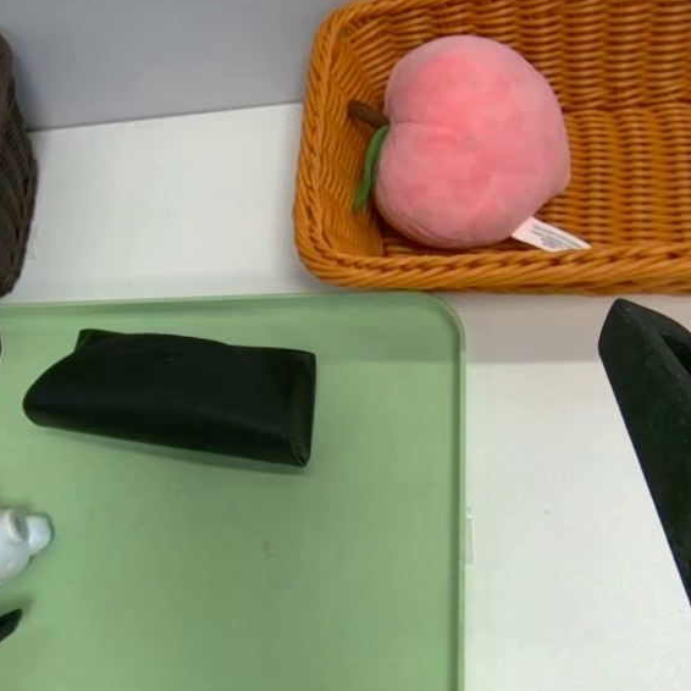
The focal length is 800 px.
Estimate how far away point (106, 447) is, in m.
0.505
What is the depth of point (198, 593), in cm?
44.8
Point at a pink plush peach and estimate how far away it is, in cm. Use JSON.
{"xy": [474, 158], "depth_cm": 41.0}
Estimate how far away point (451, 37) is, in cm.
44.7
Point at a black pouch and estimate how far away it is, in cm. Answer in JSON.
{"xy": [187, 393], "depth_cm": 45.7}
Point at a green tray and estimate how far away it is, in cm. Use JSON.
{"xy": [236, 637], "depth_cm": 43.2}
